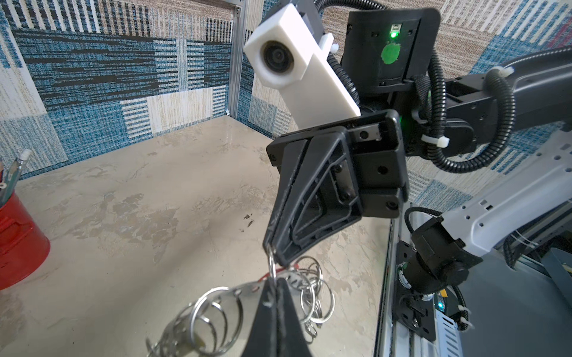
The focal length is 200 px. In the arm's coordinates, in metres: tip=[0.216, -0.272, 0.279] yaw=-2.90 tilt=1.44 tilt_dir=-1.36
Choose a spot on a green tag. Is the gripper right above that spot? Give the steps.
Green tag: pixel (390, 53)
Going straight down, the gripper lands at: (272, 288)
Error right in the image: about 0.080 m
Error up in the image: about 0.137 m
Image right, in the arm's axes = (cos(yaw), sin(yaw)) = (cos(-2.90), sin(-2.90)) = (-0.971, -0.239)
Image up, in the arm's axes = (-sin(yaw), cos(yaw)) = (0.239, -0.971)
Move = error right * image right + error up * image up = 0.080 * (-0.971, -0.239) + 0.137 * (0.239, -0.971) = (-0.045, -0.152) m
New position = tip + move = (0.216, -0.272) + (-0.045, -0.152) = (0.171, -0.424) m
Distance to move = sqrt((-0.045)^2 + (-0.152)^2) = 0.159 m
Lined up (within 0.02 m)? 0.159 >= 0.02, so no
